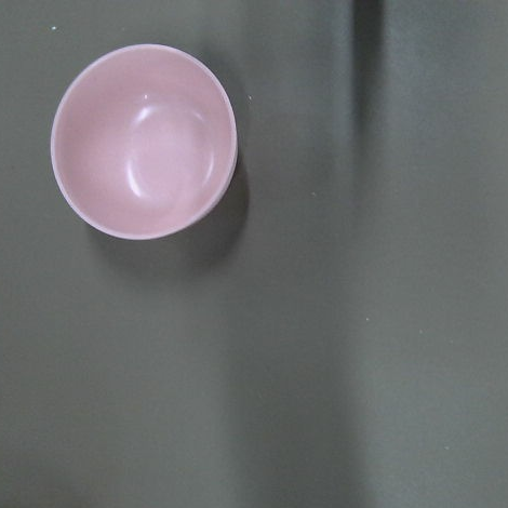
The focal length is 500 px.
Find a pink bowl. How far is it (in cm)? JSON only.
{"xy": [144, 141], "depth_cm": 39.7}
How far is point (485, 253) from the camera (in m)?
0.362
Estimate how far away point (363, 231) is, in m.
0.375
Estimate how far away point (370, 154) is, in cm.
37.8
